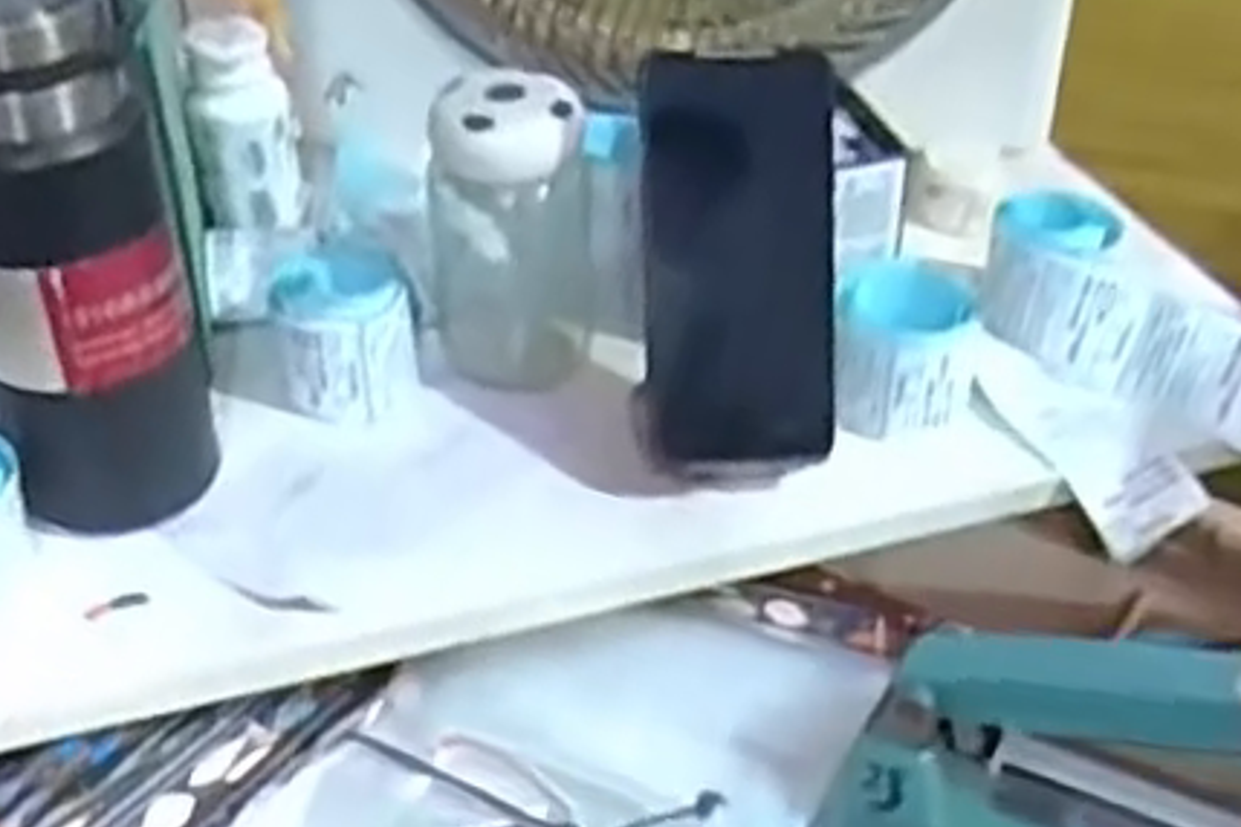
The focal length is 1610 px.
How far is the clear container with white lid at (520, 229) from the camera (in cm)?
72.1
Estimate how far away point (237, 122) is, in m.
0.757
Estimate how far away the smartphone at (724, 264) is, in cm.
65.0
